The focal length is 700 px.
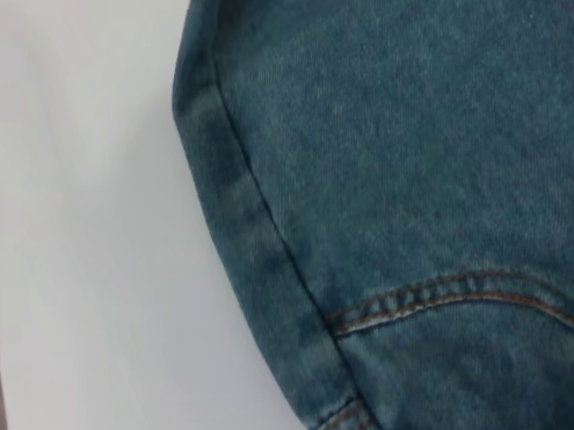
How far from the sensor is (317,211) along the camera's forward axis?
0.869ft

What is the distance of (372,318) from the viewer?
0.807 ft

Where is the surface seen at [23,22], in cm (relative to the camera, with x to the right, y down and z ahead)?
(-12.4, -9.1, 34.4)

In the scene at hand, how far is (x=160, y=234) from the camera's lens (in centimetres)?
28.9

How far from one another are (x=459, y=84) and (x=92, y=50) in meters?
0.168

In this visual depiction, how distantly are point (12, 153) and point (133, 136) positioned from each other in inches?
2.37

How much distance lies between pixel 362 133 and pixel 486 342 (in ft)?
0.295

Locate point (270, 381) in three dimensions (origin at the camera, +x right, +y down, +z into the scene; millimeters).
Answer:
(-6, 61, 257)

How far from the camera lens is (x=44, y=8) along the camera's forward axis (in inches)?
13.48

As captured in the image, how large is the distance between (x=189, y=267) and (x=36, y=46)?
0.138 m

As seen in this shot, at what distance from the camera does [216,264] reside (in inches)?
10.91

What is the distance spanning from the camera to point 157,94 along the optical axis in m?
0.308

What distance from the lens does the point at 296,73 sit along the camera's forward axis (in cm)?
28.4

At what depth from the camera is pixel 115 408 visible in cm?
27.3

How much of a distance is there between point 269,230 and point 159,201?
5.2 centimetres

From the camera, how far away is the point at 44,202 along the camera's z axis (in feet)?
1.021

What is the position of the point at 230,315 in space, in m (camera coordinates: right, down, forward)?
(-0.022, 0.039, 0.269)

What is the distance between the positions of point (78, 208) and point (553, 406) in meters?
0.203
